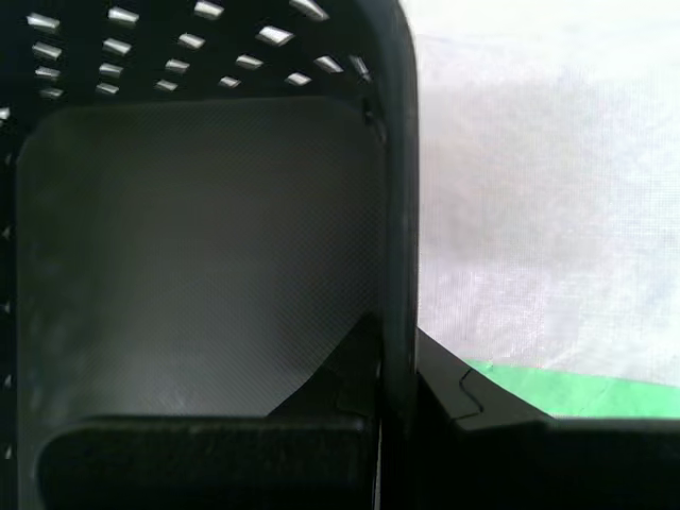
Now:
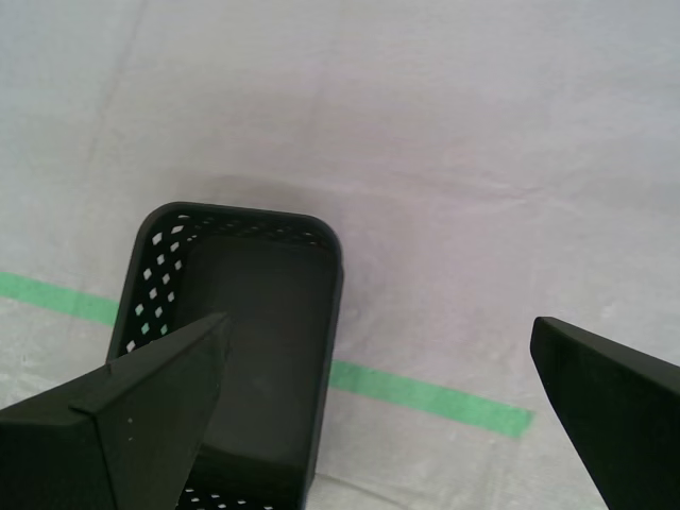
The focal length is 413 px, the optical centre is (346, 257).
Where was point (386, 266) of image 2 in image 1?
[490, 191]
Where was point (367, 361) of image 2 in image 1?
[485, 352]
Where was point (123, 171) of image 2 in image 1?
hidden
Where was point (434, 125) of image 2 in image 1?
out of view
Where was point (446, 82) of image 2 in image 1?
out of view
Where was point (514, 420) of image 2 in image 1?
out of view
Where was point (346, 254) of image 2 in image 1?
[421, 185]
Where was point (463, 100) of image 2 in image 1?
out of view
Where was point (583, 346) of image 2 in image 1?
on the gripper
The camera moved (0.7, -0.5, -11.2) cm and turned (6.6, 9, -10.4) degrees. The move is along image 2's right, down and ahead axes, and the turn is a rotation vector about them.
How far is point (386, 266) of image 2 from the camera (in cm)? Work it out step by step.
Match in image 1: (490, 191)
Lens distortion: small
Without the rotation = (490, 191) rotated by (-6.6, -9, 10.4) degrees = (425, 261)
Parallax in x = 425 - 386 = 39 px
Pixels from centre = 425 - 346 = 79 px
Depth = (focal length · move right - pixels from centre · move ahead) / parallax = (413 · 0.7 - 79 · (-11.2)) / 39 = (289.1 - (-884.8)) / 39 = 1173.9 / 39 = 30.1 cm
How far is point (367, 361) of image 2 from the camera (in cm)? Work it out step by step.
Match in image 1: (485, 352)
Lens distortion: small
Without the rotation = (485, 352) rotated by (-6.6, -9, 10.4) degrees = (396, 417)
Parallax in y = 417 - 361 = 56 px
Pixels from centre = 417 - 257 = 160 px
Depth = (focal length · move down - pixels from centre · move ahead) / parallax = (413 · (-0.5) - 160 · (-11.2)) / 56 = (-206.5 - (-1792)) / 56 = 1585.5 / 56 = 28.3 cm
